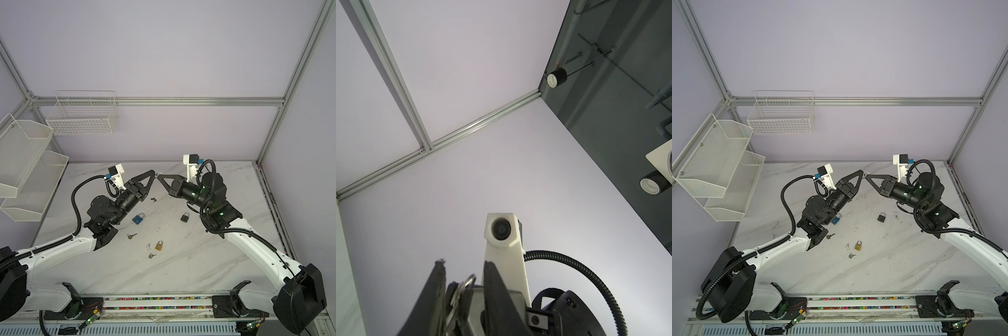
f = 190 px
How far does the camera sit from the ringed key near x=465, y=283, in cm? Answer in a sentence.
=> It's roughly 11.4 centimetres from the lens.
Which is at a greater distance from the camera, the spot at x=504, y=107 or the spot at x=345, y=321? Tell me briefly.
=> Probably the spot at x=504, y=107.
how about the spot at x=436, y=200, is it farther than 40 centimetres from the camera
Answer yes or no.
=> Yes.
